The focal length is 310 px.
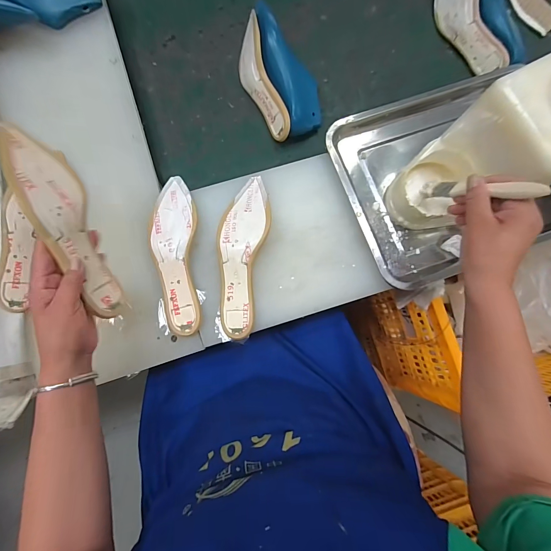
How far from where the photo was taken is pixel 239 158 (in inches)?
22.05

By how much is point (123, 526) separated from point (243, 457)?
0.24m

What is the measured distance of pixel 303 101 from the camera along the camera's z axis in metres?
0.55

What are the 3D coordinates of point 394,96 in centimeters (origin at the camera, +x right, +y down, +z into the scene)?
(22.4, -34.1, 62.2)

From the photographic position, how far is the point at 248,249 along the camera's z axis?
17.78 inches

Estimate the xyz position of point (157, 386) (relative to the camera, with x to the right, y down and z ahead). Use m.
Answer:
(-0.194, 0.183, 0.497)

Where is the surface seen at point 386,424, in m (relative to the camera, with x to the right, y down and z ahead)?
(0.148, 0.203, 0.435)

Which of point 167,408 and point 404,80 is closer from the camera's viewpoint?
point 167,408

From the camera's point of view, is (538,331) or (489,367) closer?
(489,367)

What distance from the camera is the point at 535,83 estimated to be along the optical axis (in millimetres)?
378

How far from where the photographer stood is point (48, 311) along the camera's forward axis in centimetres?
31.5

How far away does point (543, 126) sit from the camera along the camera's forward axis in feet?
1.22

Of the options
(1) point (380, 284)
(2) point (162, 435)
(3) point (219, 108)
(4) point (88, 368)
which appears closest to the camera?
(4) point (88, 368)

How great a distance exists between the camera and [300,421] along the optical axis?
1.246 feet

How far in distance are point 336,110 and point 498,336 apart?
463 mm

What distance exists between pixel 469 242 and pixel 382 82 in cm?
41.8

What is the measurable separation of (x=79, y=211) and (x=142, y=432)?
0.32 m

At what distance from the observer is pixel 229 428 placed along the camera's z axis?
385mm

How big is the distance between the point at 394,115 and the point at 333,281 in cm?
30.3

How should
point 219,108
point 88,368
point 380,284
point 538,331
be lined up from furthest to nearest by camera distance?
1. point 538,331
2. point 219,108
3. point 380,284
4. point 88,368

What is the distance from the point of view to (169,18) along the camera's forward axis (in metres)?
0.61

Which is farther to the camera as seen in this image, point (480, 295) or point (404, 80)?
point (404, 80)

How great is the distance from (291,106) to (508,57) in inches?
16.15
